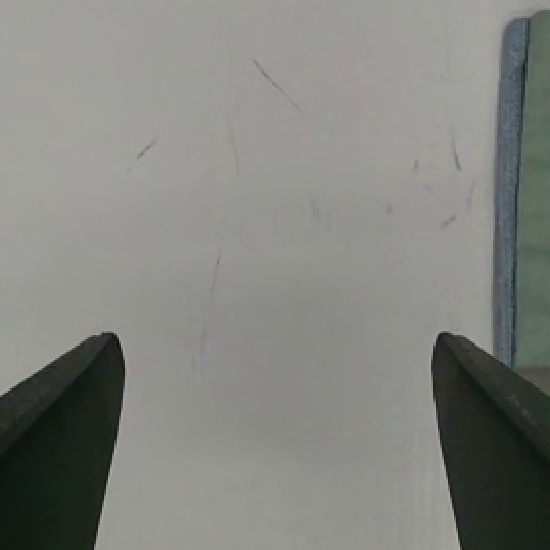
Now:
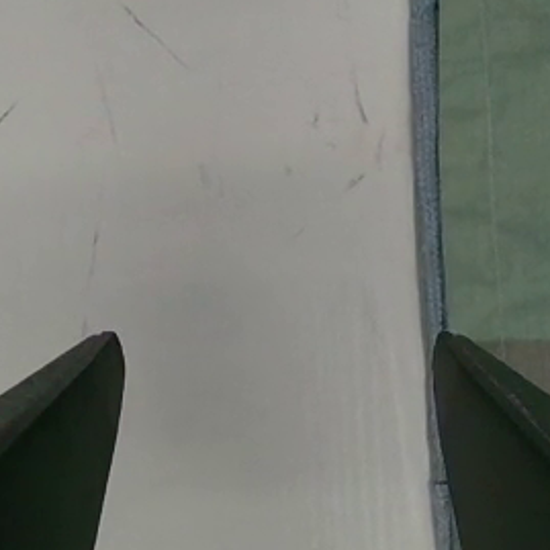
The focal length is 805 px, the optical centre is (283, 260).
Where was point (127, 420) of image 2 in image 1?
[232, 413]
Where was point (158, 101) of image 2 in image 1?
[275, 140]
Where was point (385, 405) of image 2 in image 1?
hidden
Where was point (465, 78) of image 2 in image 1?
[545, 134]
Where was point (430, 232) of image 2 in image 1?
[507, 267]
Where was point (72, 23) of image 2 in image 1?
[205, 70]
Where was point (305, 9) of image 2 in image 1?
[407, 67]
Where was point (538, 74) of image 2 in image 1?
out of view
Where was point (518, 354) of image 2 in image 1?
out of view
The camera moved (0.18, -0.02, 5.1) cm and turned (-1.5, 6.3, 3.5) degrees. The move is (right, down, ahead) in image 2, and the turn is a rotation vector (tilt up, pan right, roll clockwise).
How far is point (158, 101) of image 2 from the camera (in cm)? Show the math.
Match in image 1: (275, 140)
Lens distortion: small
Without the rotation = (275, 140) rotated by (1.5, -6.3, -3.5) degrees = (178, 121)
Parallax in x = 178 − 158 = 20 px
Pixels from centre = 178 − 283 = -105 px
Depth = (focal length × move right − pixels from centre × move ahead) ÷ parallax = (805 × 0.18 − (-105) × 5.1) ÷ 20 = (144.9 − (-535.5)) ÷ 20 = 680.4 ÷ 20 = 34.0 cm
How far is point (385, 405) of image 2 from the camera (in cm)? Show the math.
Match in image 1: hidden, so can't triangulate
Depth ≈ 31.7 cm
